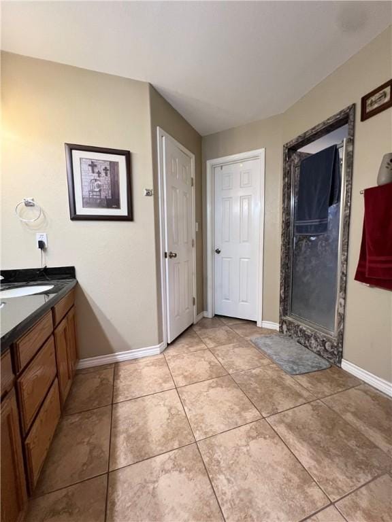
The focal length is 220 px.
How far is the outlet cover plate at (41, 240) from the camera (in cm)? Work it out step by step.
Edges: (41, 232), (41, 248)
True size ~ 12.5 cm
Size in pixels = 248 - 232 = 16 px
Depth = focal length * true size / size in pixels = 220 * 12.5 / 16 = 171.9 cm
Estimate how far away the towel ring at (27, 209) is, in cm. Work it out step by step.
Edges: (20, 201), (37, 222)
True size ~ 20.8 cm
Size in pixels = sqrt((37 - 20)**2 + (222 - 201)**2) = 27 px
Depth = focal length * true size / size in pixels = 220 * 20.8 / 27 = 169.5 cm
